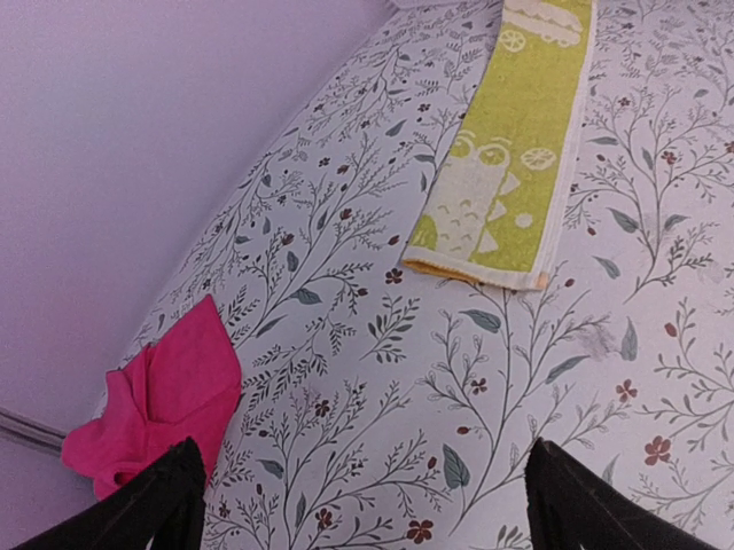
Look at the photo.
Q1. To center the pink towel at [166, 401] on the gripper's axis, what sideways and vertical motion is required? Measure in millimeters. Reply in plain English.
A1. To line the gripper up with the pink towel at [166, 401] in its own frame, it should move 224 mm to the left and 214 mm down.

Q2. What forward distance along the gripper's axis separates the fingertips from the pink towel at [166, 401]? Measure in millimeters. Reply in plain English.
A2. The remaining forward travel before the fingers are even with the pink towel at [166, 401] is 223 mm.

